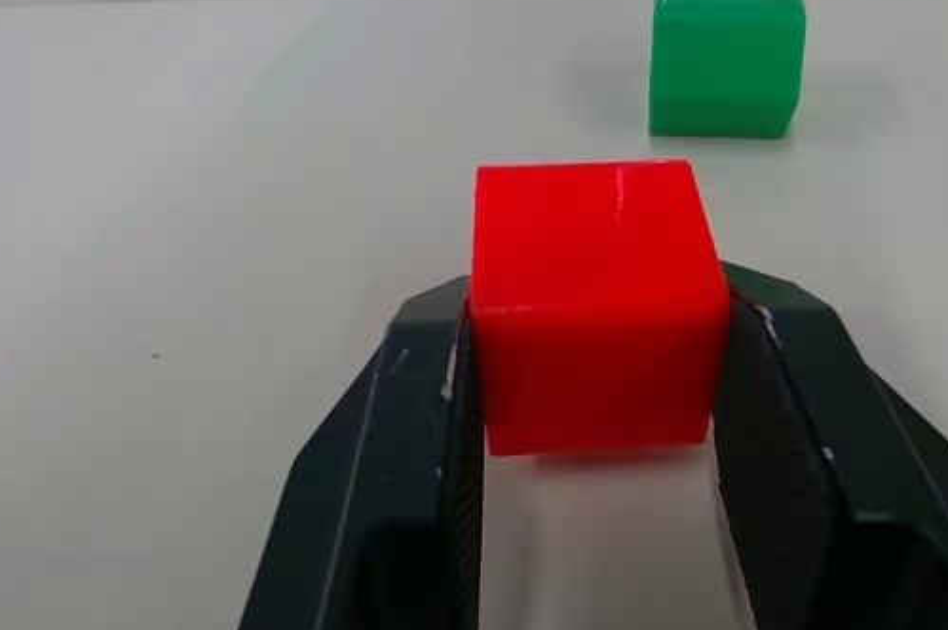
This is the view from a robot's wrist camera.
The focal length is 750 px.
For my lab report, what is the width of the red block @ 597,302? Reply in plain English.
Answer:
A grasp on the red block @ 597,302 requires a jaw opening of about 27 millimeters.
